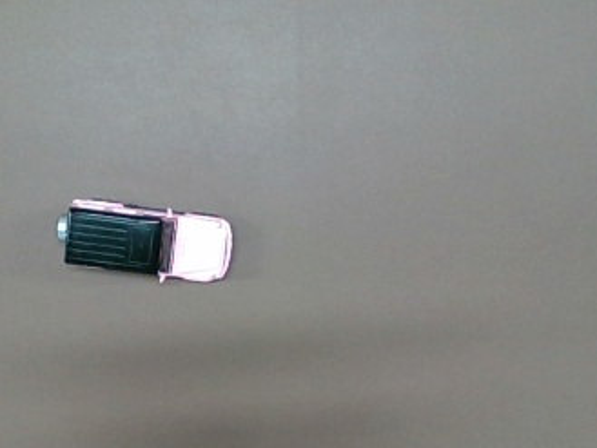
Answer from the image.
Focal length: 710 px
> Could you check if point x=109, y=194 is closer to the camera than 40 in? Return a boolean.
true
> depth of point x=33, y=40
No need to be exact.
54 cm
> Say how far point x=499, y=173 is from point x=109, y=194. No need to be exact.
31 cm
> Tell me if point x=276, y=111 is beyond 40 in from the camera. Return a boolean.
false
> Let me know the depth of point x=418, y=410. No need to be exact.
59 cm
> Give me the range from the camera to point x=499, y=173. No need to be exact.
58 cm
